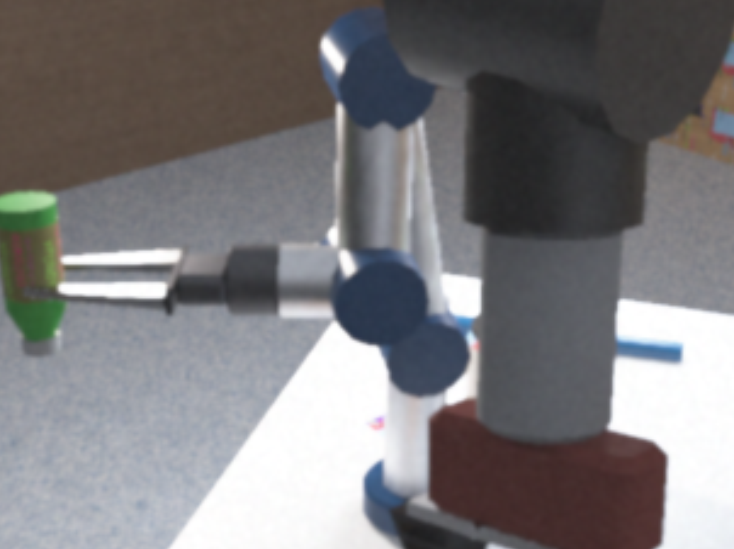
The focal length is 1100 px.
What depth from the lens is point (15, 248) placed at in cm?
82.7

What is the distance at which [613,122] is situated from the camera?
313mm

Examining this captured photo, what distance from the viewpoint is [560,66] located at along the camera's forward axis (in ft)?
1.008

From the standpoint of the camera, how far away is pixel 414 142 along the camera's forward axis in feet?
2.786

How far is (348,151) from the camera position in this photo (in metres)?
0.829

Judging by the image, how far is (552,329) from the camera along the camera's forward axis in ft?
1.113
